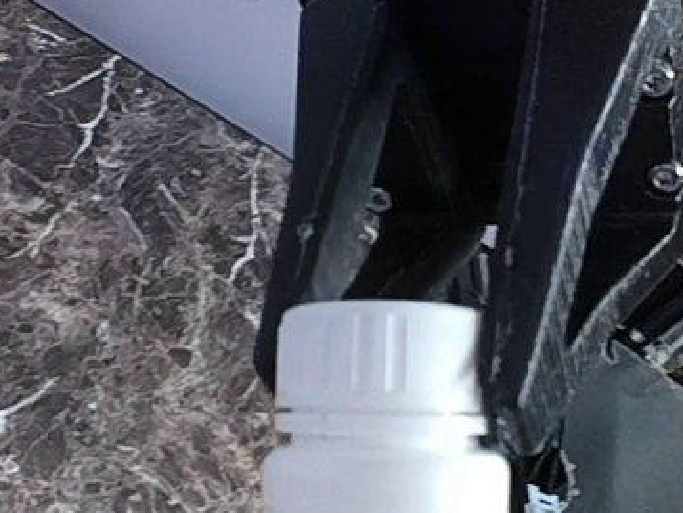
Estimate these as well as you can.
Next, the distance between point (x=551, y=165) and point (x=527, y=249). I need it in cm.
1.3 cm
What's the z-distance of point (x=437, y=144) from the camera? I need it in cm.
13.4 cm
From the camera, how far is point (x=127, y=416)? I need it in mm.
373 mm
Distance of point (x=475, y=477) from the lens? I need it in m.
0.073 m
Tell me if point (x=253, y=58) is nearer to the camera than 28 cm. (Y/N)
N
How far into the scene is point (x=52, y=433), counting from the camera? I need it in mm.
335 mm
